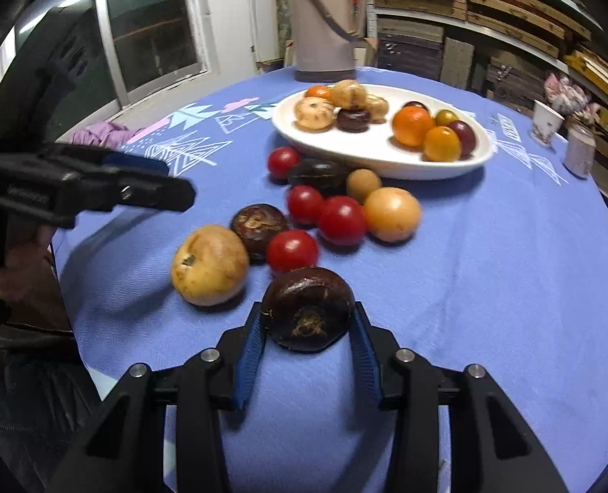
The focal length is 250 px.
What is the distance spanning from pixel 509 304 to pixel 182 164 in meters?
0.342

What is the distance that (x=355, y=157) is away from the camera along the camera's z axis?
169 millimetres

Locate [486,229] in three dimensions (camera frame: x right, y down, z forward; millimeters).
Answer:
(146, -14, 157)

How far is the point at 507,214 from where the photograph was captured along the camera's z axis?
0.548 ft

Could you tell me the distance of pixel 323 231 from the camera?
0.150m

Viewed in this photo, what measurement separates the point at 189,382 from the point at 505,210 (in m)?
0.259

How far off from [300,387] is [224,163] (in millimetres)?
231

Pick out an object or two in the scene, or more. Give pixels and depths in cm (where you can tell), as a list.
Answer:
- beige thermos jug (322, 29)
- small jar (579, 153)
- paper cup (546, 123)
- white plate (390, 167): 16.6 cm

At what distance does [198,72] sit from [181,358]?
1635 millimetres

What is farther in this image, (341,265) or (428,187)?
(428,187)

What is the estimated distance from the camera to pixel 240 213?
0.520 feet

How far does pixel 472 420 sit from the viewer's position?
1.70 inches

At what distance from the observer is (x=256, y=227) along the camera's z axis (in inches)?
5.90

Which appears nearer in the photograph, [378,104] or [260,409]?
[260,409]

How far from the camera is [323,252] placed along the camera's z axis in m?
0.157

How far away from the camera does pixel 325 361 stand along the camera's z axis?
11.1cm

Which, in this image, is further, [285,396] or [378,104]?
[378,104]

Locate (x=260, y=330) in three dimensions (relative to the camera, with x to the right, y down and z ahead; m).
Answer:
(-0.020, 0.038, 0.106)
